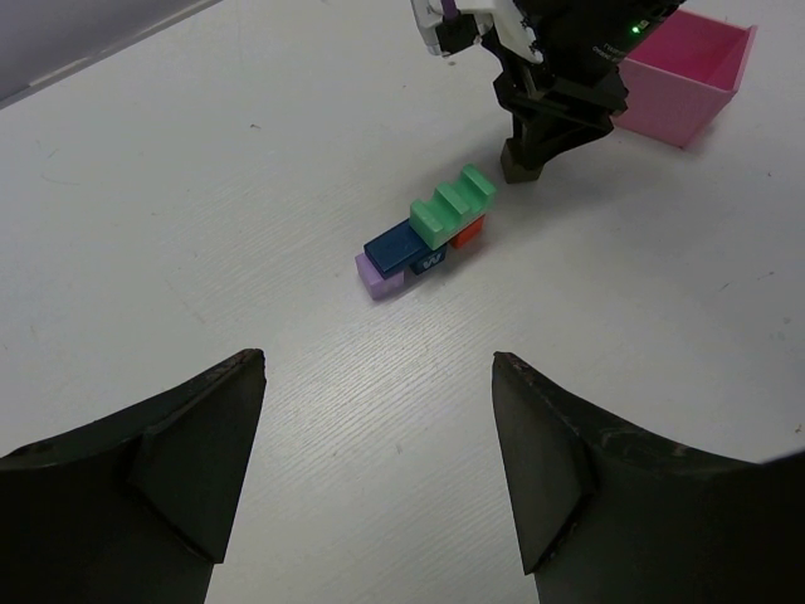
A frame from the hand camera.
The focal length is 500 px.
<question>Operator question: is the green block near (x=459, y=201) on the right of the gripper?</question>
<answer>yes</answer>
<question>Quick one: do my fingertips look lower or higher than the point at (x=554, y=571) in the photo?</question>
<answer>higher</answer>
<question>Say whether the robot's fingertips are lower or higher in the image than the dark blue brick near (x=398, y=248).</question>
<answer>lower</answer>
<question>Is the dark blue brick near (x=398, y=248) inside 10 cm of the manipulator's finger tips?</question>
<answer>no</answer>
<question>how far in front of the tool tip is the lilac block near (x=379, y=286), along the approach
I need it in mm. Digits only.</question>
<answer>179</answer>
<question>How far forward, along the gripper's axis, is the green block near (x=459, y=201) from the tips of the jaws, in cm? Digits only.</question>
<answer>20</answer>
